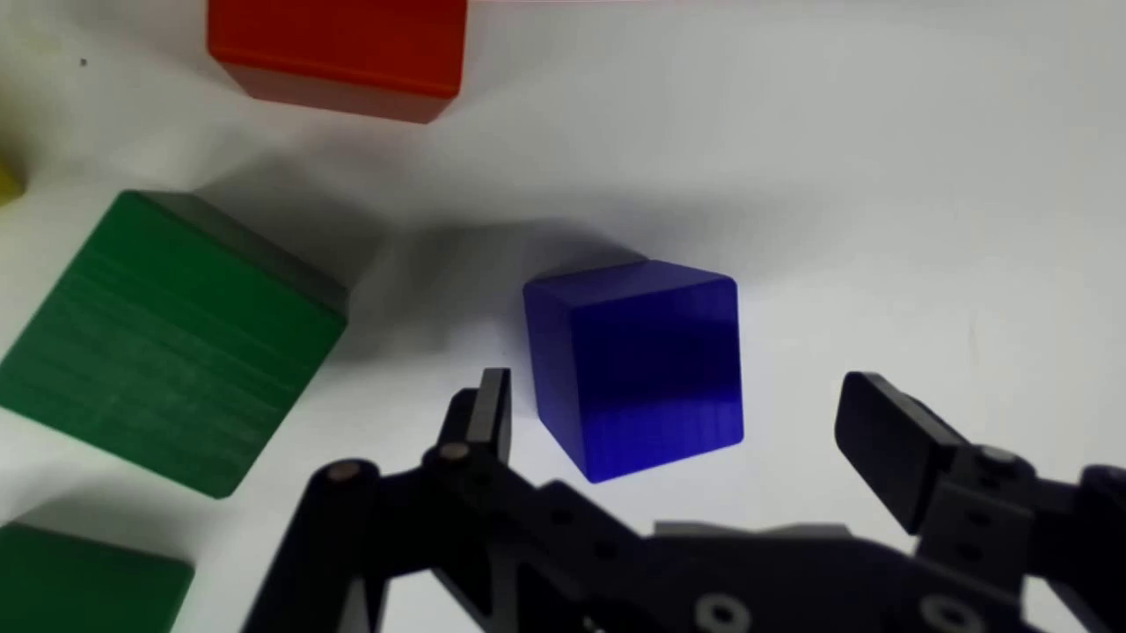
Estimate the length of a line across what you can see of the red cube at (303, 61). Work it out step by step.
True size ≈ 4.9 cm
Endpoints: (217, 61), (463, 61)
Apparent size = 463 − 217 = 246 px
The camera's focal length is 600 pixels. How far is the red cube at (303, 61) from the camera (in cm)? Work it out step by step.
Depth = focal length × true size / apparent size = 600 × 4.9 / 246 = 12.0 cm
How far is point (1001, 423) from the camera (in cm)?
28.4
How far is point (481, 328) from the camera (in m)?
0.195
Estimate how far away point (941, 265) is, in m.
0.253
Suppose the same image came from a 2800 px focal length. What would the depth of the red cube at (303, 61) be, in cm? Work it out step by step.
Depth = focal length × true size / apparent size = 2800 × 4.9 / 246 = 55.8 cm
